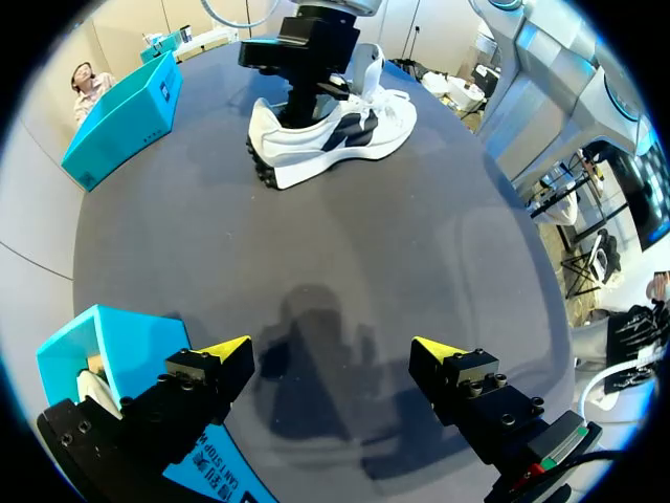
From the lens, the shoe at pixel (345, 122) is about 24.7 centimetres away.
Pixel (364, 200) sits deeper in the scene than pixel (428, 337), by 5.2 centimetres.
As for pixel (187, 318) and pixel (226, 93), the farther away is pixel (226, 93).
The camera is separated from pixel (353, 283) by 26.1 centimetres.
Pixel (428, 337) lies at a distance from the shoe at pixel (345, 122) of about 29.3 centimetres.
